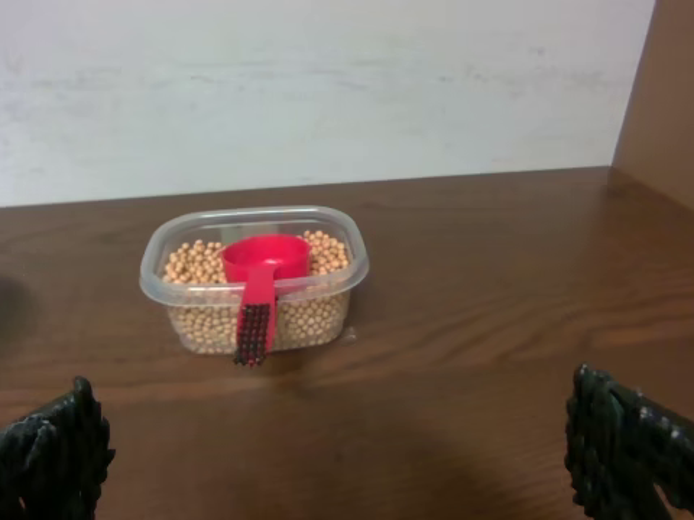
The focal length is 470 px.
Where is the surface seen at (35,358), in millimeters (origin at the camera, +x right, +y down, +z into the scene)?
(-231, 73, 336)

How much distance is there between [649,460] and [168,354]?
32.9 centimetres

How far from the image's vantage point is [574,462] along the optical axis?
89mm

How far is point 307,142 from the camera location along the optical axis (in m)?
0.594

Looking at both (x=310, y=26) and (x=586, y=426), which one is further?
(x=310, y=26)

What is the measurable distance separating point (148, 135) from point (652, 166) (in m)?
0.660

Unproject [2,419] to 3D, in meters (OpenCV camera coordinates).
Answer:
(-0.221, 0.102, 0.289)

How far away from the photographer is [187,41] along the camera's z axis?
50.6cm

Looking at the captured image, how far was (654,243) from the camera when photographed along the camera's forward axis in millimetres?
506

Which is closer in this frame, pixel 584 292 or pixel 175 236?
pixel 175 236

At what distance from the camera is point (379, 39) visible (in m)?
0.553

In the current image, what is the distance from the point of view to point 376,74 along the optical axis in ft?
1.876

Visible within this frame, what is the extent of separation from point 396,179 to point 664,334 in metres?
0.363

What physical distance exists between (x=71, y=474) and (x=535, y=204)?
1.903ft

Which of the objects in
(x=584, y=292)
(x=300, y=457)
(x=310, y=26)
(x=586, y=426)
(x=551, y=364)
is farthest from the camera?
(x=310, y=26)

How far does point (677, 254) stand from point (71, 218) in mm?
655

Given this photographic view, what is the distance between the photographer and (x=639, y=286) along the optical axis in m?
0.434

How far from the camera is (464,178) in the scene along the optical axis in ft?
2.136

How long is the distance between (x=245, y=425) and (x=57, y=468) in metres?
0.223

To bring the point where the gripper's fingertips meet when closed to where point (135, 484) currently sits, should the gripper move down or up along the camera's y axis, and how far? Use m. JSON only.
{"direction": "down", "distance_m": 0.091}

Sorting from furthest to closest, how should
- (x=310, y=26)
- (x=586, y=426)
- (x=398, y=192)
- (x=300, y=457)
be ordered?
(x=398, y=192)
(x=310, y=26)
(x=300, y=457)
(x=586, y=426)

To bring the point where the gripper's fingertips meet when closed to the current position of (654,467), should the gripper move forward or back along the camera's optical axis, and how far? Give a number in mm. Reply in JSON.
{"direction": "back", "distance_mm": 26}

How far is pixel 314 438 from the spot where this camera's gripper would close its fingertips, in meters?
0.204

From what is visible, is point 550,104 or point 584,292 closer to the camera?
point 584,292

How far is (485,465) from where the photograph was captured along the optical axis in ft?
0.896

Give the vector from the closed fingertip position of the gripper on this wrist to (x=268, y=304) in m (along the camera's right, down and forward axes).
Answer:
(-0.040, -0.009, 0.170)

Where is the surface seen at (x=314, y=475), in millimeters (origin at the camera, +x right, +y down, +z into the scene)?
(-19, 122, 264)
